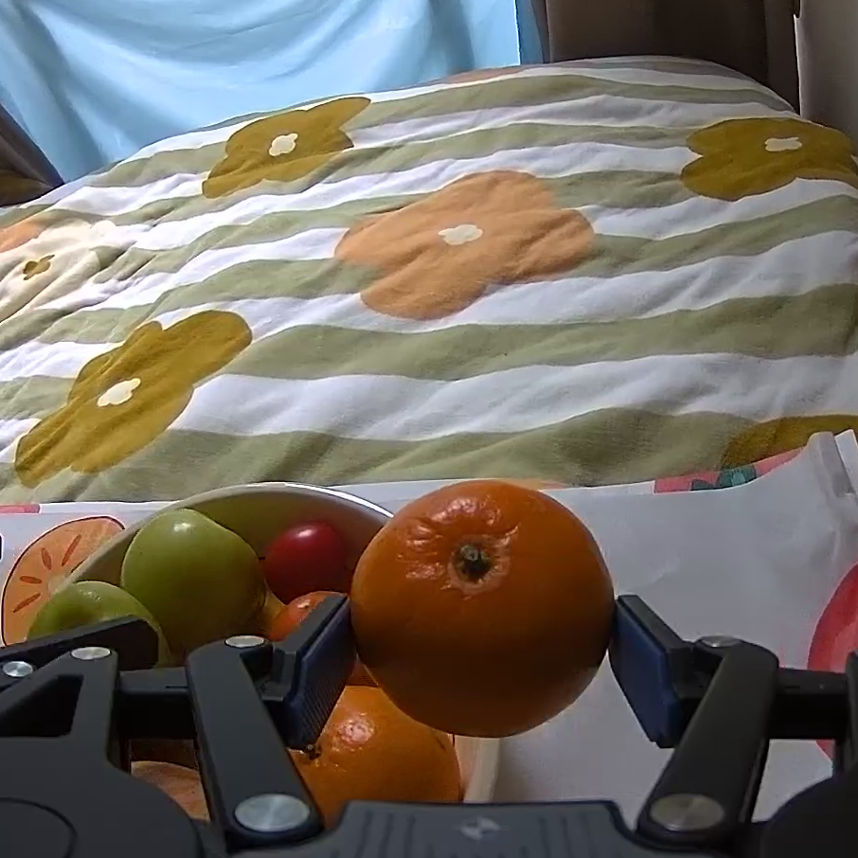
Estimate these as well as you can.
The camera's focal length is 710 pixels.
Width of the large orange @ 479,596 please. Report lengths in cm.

roughly 4.9 centimeters

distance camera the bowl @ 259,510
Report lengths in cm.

roughly 27.3 centimeters

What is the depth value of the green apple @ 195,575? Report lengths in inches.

roughly 9.1 inches

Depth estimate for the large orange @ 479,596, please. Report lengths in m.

roughly 0.120 meters

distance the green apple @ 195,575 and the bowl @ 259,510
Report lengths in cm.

roughly 4.8 centimeters

